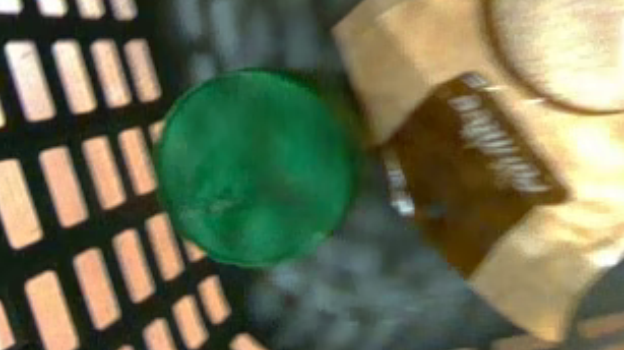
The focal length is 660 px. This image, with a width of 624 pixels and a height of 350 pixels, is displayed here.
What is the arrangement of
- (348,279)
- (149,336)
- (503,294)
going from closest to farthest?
(149,336), (503,294), (348,279)

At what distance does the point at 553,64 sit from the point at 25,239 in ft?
0.60

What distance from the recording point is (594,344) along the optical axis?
245mm

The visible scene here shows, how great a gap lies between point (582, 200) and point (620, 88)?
0.152ft

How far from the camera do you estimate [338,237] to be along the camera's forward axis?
29.5 centimetres

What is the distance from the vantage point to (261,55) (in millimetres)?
296

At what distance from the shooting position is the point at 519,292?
0.26 metres

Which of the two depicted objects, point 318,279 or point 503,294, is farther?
point 318,279

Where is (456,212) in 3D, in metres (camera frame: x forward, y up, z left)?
(0.261, -0.015, -0.058)

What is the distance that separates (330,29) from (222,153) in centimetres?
9.5

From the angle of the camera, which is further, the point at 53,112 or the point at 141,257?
the point at 141,257

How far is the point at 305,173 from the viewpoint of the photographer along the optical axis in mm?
217

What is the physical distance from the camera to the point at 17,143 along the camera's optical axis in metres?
0.21

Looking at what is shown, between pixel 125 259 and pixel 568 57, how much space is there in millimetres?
174

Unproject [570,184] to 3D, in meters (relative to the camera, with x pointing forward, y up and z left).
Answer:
(0.245, -0.004, -0.099)

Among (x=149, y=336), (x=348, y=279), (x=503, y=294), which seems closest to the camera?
(x=149, y=336)

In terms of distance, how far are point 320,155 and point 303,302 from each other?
109 millimetres

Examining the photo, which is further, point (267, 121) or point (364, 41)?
point (364, 41)

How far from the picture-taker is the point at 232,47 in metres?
0.30

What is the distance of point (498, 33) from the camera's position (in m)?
0.24

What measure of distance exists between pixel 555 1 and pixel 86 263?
0.18 m

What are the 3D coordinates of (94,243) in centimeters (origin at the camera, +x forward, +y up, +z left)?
(23.0, -2.2, 7.2)

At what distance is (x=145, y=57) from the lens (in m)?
0.29
